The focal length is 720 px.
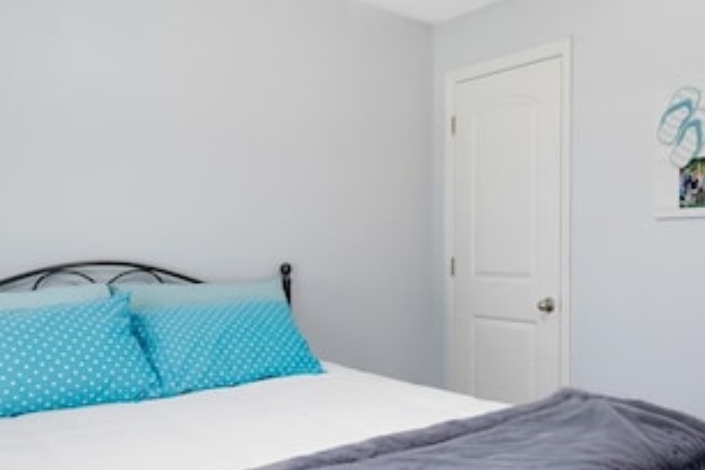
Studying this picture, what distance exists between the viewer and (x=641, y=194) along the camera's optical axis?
2.77m

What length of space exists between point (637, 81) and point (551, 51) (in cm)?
51

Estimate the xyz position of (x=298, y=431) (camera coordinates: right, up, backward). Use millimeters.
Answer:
(-127, -501, -1882)

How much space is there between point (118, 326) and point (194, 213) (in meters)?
0.78

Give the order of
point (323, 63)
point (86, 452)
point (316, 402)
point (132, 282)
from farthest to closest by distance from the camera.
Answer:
point (323, 63), point (132, 282), point (316, 402), point (86, 452)

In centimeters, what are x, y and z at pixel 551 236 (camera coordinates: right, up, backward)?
(92, 0, -320)

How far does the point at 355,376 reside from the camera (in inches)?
104

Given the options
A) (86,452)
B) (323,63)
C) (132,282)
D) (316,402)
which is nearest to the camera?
(86,452)

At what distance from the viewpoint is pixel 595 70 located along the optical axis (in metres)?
2.98

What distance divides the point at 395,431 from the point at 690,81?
69.9 inches

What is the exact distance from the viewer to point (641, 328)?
276 cm

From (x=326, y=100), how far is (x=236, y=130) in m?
0.50

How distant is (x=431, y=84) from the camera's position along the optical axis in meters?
3.93

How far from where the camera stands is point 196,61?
3.13 m

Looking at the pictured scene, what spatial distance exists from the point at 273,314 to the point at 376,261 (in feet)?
3.30

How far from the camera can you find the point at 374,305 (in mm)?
3688

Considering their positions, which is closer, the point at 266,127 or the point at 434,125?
the point at 266,127

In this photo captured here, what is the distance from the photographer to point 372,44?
3687mm

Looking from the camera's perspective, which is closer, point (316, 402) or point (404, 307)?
point (316, 402)

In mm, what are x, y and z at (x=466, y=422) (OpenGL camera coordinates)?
(272, -440, -1667)

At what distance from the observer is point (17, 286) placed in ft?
8.93

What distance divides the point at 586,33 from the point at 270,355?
189 cm

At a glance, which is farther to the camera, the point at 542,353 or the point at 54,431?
the point at 542,353
